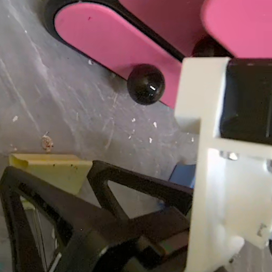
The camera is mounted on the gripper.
1. For point column 129, row 47 and point column 250, row 183, which is farther from the camera?
point column 129, row 47
2. Which object lies further away from the lens, point column 142, row 15 or point column 61, row 266?
point column 142, row 15
3. Quick one: depth of point column 13, row 45? Measure in m.
0.240
4. camera to point column 65, row 166 distance pls
Measure in m.
0.244
5. I'd like the distance from the camera to point column 120, row 30. Measure in m.
0.252
6. In three-dimensional space, how far apart are point column 120, row 30 and point column 13, row 45? Measure in m.
0.076
